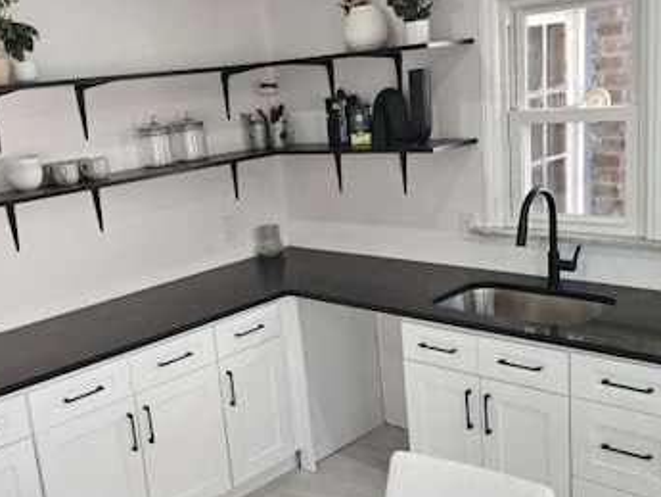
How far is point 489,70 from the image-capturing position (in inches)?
131

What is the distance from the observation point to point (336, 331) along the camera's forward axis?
3780 mm

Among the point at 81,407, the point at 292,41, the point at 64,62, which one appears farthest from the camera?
the point at 292,41

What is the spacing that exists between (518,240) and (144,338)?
139 centimetres

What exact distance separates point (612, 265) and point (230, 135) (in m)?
1.83

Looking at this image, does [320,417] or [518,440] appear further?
[320,417]

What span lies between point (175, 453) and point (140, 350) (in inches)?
17.8

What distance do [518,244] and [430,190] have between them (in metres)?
0.70

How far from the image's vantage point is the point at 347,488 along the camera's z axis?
352 centimetres

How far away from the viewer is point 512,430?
2897mm

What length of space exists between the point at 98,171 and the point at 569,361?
6.24ft

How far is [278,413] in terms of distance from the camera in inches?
139

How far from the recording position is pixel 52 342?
3.02 m

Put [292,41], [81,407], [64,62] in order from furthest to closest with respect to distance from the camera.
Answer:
[292,41], [64,62], [81,407]

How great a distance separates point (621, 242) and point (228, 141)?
1.85 meters

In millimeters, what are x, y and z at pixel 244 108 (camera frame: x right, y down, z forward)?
(-421, -677, 4040)

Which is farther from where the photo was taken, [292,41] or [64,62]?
[292,41]

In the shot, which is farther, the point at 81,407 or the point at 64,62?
the point at 64,62

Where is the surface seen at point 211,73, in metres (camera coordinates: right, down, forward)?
(-0.55, -0.81, 3.86)

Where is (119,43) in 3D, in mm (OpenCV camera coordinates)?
(-896, -869, 3510)

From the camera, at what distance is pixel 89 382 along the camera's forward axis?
2.83 meters

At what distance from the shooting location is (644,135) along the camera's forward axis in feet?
9.81

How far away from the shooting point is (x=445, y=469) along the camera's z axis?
1814mm
